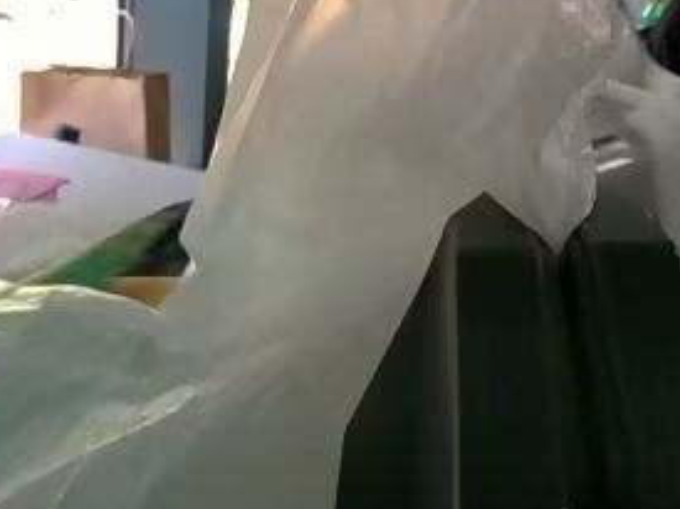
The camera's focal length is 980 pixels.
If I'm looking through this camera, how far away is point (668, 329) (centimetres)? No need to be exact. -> 7
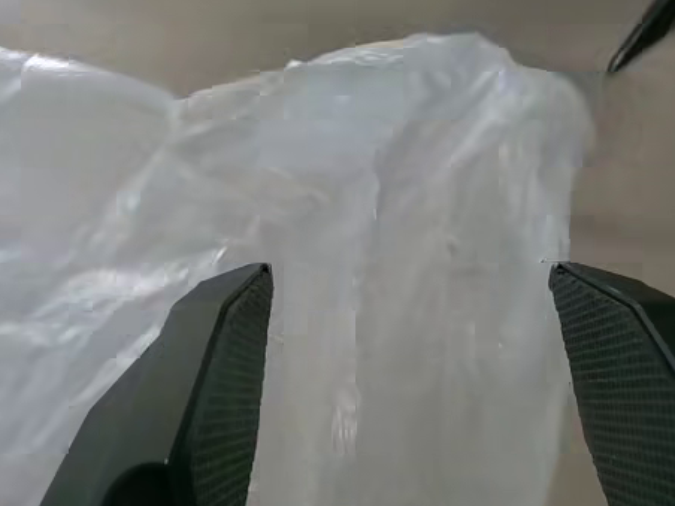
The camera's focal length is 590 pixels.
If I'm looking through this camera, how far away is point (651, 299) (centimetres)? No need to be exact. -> 8
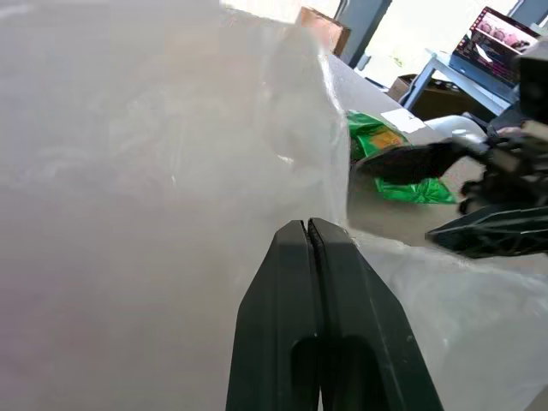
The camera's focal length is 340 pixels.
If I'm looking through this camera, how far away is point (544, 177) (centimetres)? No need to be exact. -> 17
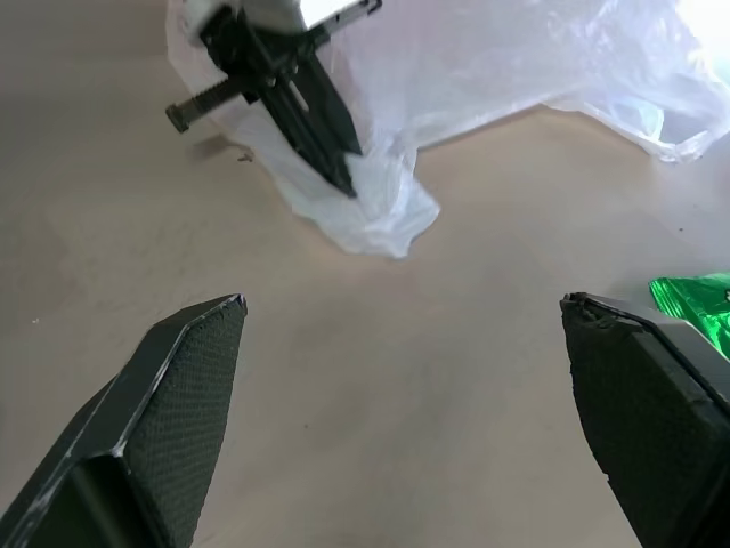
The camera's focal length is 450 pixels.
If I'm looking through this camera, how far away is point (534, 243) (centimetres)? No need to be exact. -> 27
